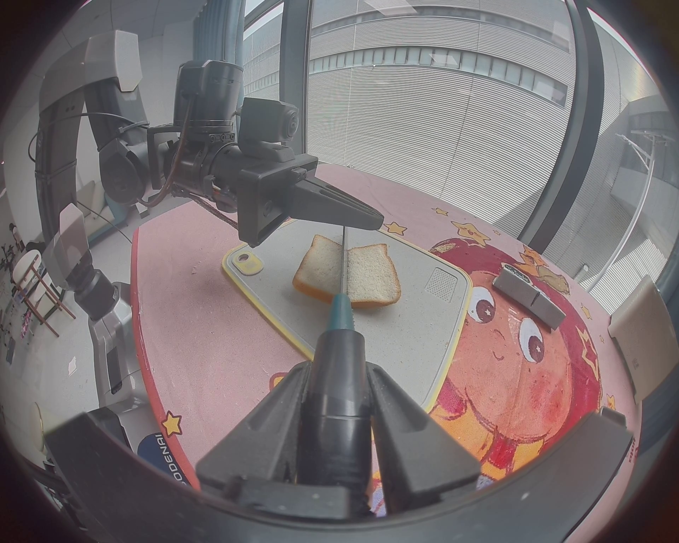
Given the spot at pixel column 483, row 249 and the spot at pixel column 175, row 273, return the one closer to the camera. I'd say the spot at pixel column 175, row 273.
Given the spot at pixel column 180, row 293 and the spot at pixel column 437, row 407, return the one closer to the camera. I'd say the spot at pixel column 437, row 407.
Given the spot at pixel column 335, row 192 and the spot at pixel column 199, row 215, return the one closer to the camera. I'd say the spot at pixel column 335, row 192.
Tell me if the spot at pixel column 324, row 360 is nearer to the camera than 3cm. no
